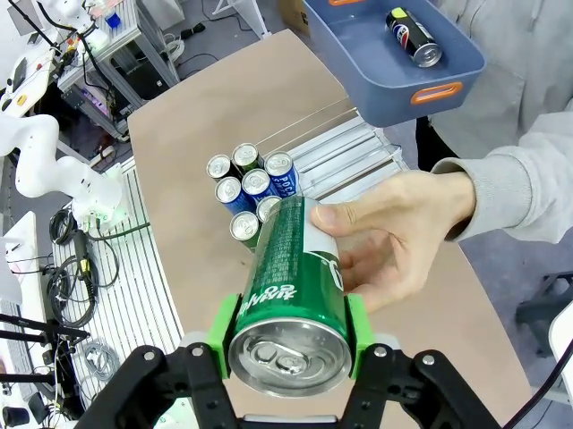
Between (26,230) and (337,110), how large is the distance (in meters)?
1.301

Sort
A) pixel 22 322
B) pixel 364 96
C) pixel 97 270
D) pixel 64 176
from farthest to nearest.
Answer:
pixel 97 270 → pixel 64 176 → pixel 22 322 → pixel 364 96

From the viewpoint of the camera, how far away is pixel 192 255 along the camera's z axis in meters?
0.711

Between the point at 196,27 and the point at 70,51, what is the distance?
1.252 metres

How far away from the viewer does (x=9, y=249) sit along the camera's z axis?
3.377ft

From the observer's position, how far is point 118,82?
5.338 feet

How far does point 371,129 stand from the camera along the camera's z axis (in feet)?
2.304

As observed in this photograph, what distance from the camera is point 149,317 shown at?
2.729ft

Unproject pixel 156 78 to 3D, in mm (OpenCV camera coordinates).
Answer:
(-870, -979, 1903)

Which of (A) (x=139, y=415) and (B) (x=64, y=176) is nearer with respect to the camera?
(A) (x=139, y=415)

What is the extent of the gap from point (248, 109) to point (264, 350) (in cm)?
78.8

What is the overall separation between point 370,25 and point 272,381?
584 millimetres

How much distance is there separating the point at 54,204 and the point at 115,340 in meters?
1.883

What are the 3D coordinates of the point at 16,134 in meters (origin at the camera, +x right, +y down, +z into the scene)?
(-0.718, -0.237, 0.619)

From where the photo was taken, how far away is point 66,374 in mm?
814

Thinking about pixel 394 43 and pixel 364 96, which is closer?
pixel 364 96

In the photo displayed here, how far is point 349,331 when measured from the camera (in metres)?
0.119

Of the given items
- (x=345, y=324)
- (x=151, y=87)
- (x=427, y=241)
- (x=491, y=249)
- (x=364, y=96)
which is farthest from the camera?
(x=151, y=87)

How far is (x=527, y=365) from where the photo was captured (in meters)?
1.152

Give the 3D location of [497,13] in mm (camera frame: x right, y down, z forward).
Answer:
(321, -317, 333)

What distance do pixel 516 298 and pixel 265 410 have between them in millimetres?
1370

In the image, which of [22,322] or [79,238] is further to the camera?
[79,238]

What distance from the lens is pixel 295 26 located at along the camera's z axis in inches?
81.04
